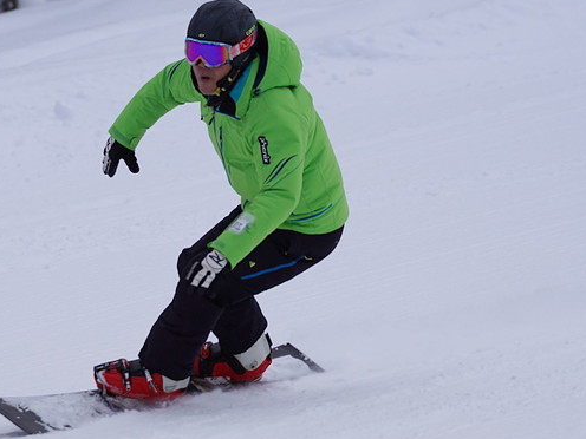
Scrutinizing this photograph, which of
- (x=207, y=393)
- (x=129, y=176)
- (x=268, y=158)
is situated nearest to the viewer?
(x=268, y=158)

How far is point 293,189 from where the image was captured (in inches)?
244

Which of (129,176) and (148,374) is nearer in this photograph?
(148,374)

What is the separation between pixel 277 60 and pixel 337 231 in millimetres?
1053

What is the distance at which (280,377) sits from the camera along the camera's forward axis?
8251mm

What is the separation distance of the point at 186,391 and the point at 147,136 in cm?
698

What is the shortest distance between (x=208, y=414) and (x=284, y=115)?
1.38 metres

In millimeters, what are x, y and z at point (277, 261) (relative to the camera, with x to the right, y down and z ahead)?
(-59, 155, 6967)

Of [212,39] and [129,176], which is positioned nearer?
[212,39]

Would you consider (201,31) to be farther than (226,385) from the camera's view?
No

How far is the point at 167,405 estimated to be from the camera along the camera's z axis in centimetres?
731

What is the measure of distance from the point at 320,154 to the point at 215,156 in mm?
6845

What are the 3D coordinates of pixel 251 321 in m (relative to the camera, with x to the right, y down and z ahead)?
(-0.17, 0.41, 7.54)

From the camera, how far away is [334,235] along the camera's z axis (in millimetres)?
7228

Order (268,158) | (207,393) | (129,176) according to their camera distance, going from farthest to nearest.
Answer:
(129,176) > (207,393) > (268,158)

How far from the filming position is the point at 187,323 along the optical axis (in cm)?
684

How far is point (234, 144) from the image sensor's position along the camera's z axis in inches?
262

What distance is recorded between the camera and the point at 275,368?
27.9ft

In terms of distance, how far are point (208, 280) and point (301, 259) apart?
1143mm

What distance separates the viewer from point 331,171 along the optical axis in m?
7.01

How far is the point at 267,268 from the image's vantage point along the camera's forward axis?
22.7ft

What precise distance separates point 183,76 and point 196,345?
1082 mm

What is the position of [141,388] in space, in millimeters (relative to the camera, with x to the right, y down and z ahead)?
(-588, 657, 7273)
